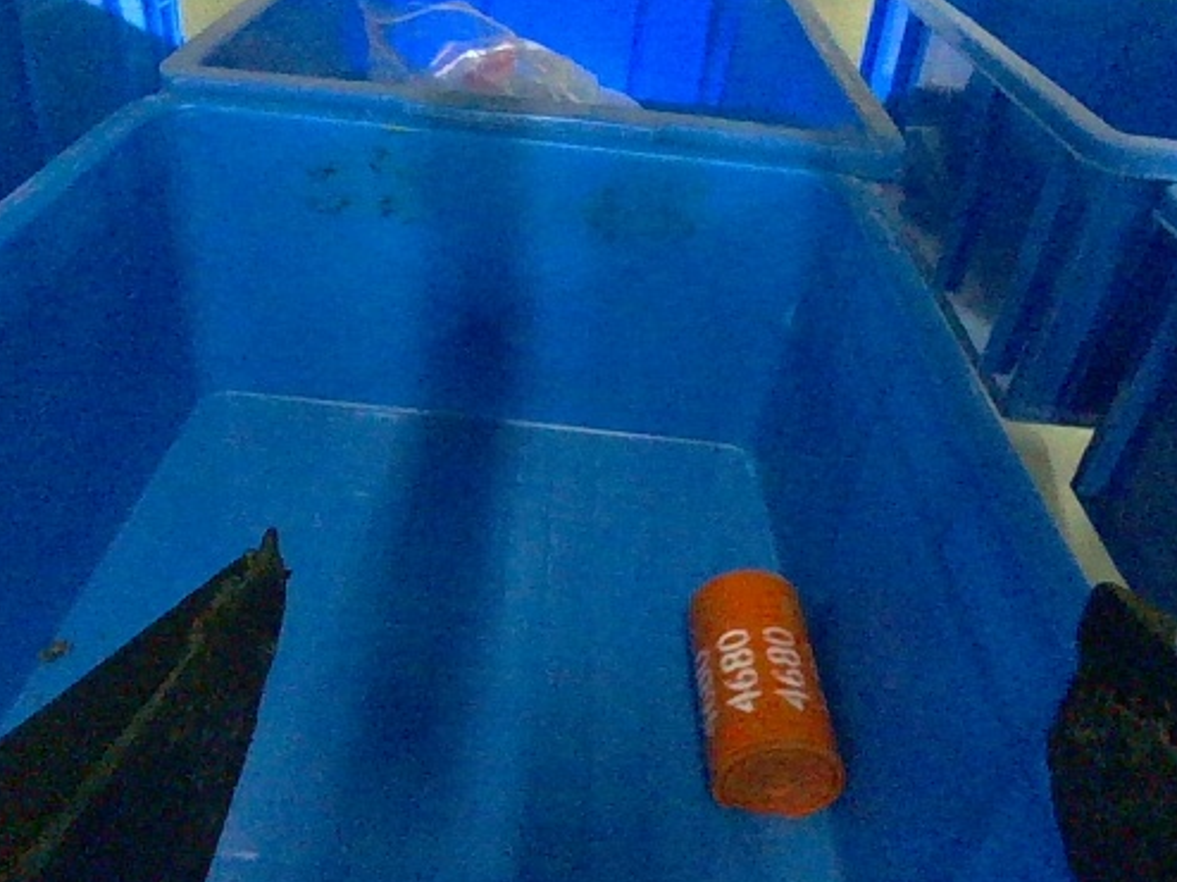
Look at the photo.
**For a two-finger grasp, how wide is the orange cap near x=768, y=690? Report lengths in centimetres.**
4.1

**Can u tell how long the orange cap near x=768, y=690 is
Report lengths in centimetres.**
8.8

